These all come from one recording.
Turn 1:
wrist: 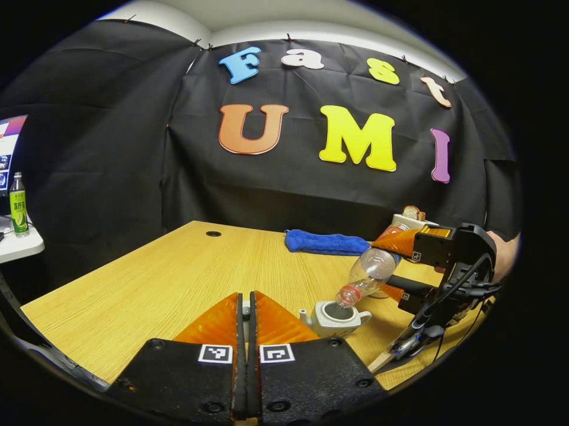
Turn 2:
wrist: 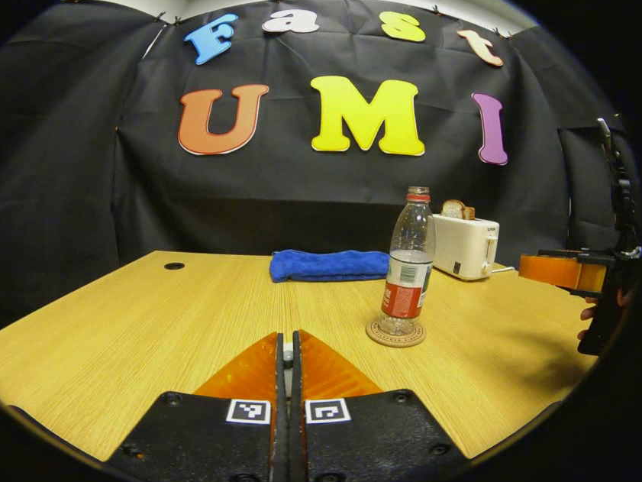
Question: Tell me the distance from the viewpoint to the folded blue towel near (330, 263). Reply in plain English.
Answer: As far as I can tell, the folded blue towel near (330, 263) is 55.7 centimetres from the camera.

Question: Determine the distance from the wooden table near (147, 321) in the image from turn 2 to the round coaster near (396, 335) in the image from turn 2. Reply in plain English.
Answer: In the real scene, the wooden table near (147, 321) in the image from turn 2 and the round coaster near (396, 335) in the image from turn 2 are separated by 35.0 centimetres, point to point.

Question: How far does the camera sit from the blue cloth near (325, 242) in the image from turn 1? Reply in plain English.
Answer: The distance between the camera and the blue cloth near (325, 242) in the image from turn 1 comes out to 61.2 centimetres.

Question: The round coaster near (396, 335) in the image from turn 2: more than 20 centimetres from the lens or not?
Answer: Yes

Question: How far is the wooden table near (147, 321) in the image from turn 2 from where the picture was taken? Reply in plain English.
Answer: The camera is separated from the wooden table near (147, 321) in the image from turn 2 by 26.8 centimetres.

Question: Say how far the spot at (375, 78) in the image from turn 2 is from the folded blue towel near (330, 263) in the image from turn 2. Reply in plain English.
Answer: Measured in 3D, the distance from the spot at (375, 78) in the image from turn 2 to the folded blue towel near (330, 263) in the image from turn 2 is 67.8 centimetres.

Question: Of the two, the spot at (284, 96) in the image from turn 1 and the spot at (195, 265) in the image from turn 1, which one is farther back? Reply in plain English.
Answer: Out of the spot at (284, 96) in the image from turn 1 and the spot at (195, 265) in the image from turn 1, the one further from the camera is the spot at (284, 96) in the image from turn 1.

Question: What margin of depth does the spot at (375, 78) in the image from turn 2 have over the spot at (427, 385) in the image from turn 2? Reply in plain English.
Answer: Taking the spot at (427, 385) in the image from turn 2 as the reference, the spot at (375, 78) in the image from turn 2 is farther away by 41.9 centimetres.

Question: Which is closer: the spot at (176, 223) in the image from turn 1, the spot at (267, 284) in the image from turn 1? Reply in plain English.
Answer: Of the two, the spot at (176, 223) in the image from turn 1 and the spot at (267, 284) in the image from turn 1, the one nearest the camera is the spot at (267, 284) in the image from turn 1.

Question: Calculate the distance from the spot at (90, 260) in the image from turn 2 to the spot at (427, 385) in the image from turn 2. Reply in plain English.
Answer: The distance separating the spot at (90, 260) in the image from turn 2 and the spot at (427, 385) in the image from turn 2 is roughly 93.6 centimetres.

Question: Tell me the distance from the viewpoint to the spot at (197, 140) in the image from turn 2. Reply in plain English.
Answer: The depth of the spot at (197, 140) in the image from turn 2 is 65.0 centimetres.

